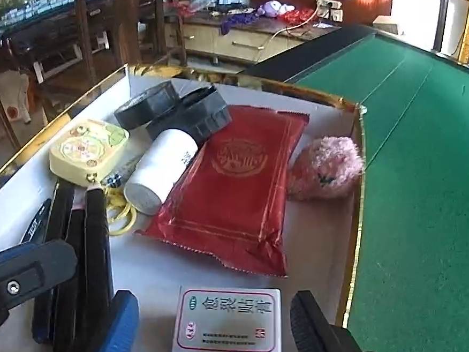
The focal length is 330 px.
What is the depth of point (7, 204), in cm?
20.8
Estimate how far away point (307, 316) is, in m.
0.10
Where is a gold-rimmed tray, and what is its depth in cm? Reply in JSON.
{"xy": [353, 244], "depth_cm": 15.5}
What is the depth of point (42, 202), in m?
0.23
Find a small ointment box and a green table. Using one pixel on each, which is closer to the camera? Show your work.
Small ointment box: at (227, 332), depth: about 13.0 cm
Green table: at (459, 148), depth: about 27.5 cm
Compare the depths: 13.0 < 27.5
Closer to the camera: small ointment box
